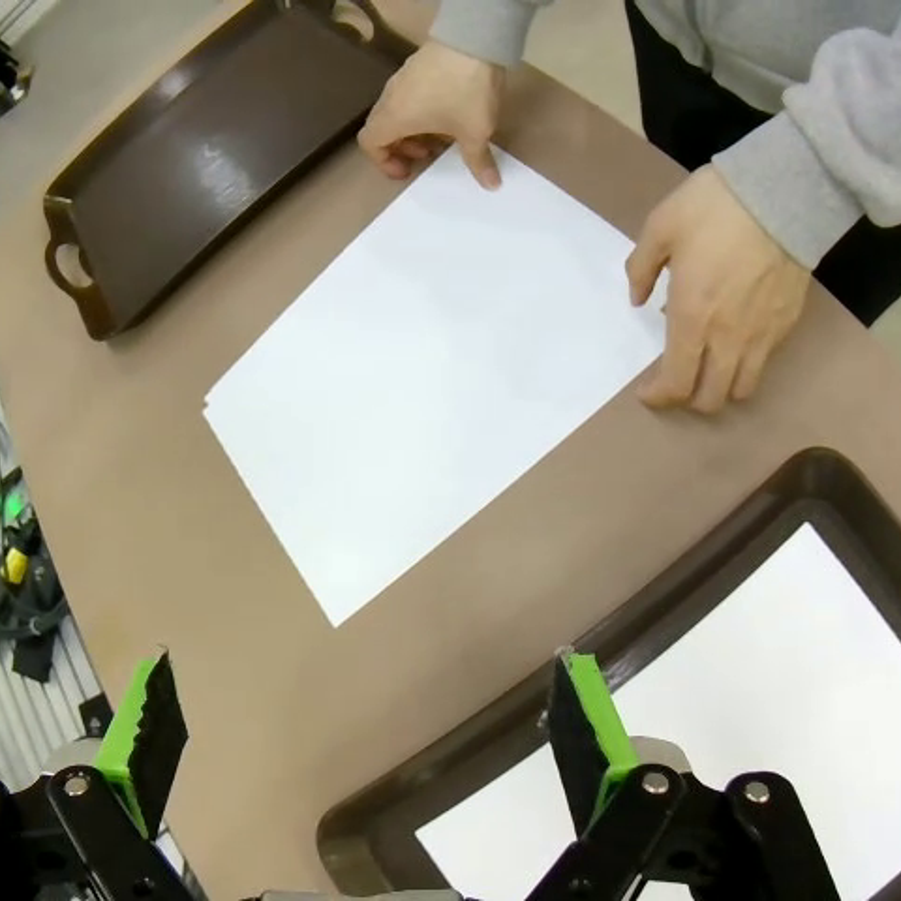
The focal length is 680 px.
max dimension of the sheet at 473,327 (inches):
12.5
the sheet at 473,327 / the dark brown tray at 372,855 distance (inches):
13.9
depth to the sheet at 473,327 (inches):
17.7
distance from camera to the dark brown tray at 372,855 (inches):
15.0
